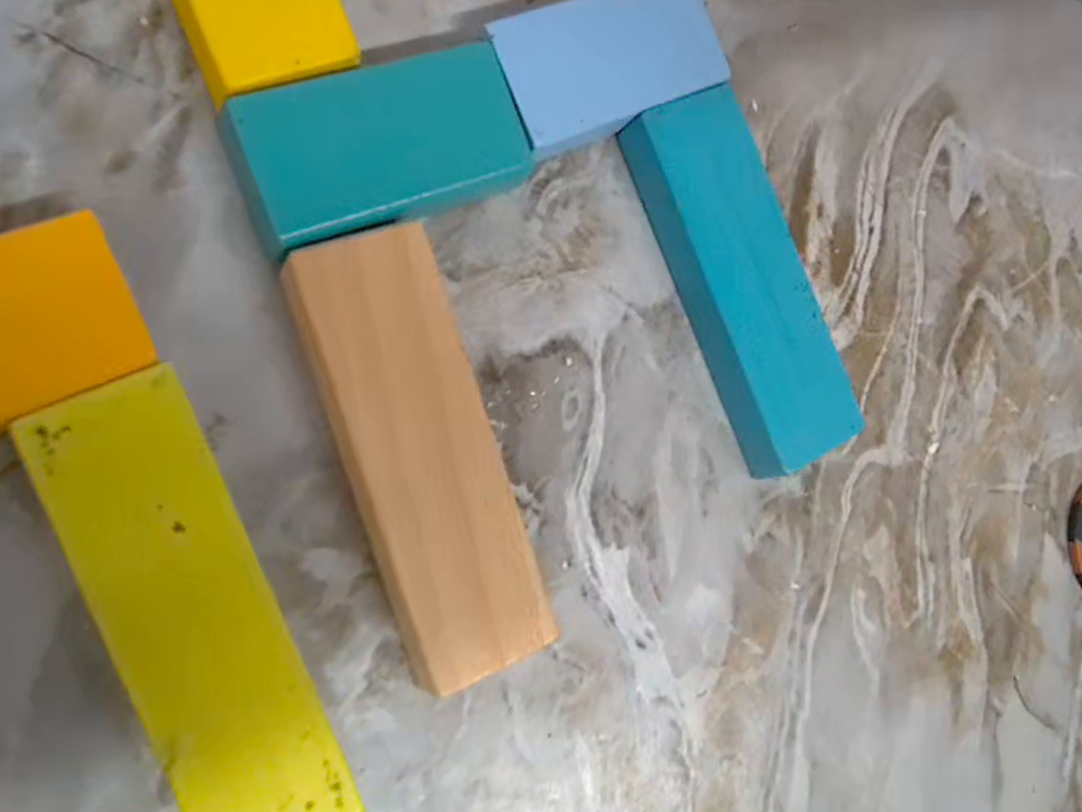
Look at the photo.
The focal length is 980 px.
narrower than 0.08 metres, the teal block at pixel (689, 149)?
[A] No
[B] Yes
[B] Yes
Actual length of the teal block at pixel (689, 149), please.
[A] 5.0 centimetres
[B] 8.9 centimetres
[B] 8.9 centimetres
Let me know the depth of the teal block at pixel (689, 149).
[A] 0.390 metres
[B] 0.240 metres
[B] 0.240 metres
